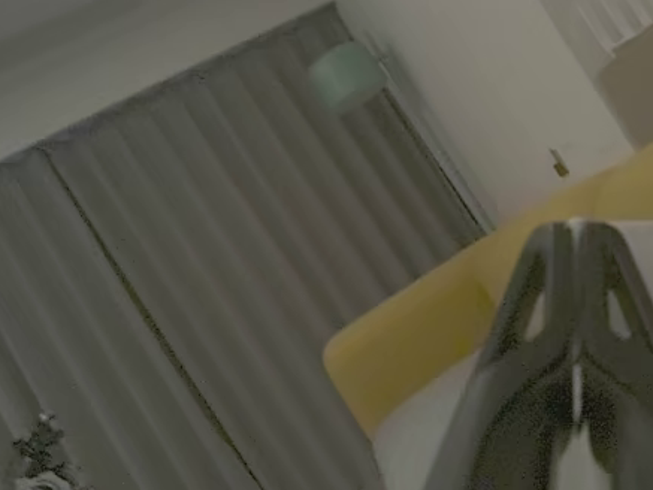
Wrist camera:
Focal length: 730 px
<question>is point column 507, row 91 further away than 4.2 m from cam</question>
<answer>no</answer>
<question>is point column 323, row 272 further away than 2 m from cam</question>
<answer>yes</answer>
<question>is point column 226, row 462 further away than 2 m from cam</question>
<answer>yes</answer>
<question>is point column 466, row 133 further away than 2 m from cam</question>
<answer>yes</answer>
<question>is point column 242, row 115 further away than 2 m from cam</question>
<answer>yes</answer>
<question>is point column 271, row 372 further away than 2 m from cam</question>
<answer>yes</answer>
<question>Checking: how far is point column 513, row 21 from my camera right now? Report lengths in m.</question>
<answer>1.92</answer>
